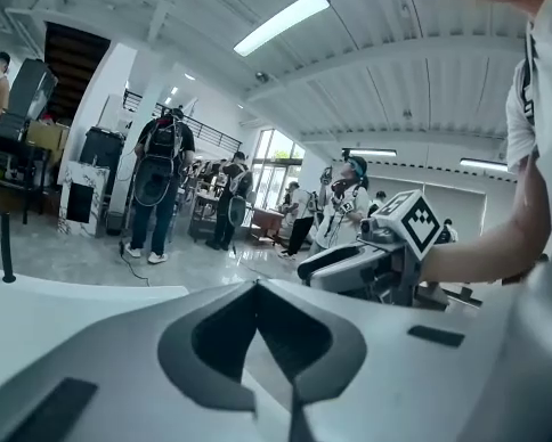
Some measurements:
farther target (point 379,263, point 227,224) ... Point 227,224
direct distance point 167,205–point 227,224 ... 1.19 meters
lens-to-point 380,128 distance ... 2.83 meters
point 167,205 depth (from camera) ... 1.55 meters
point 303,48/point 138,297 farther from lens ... Point 303,48
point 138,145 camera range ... 1.30 meters
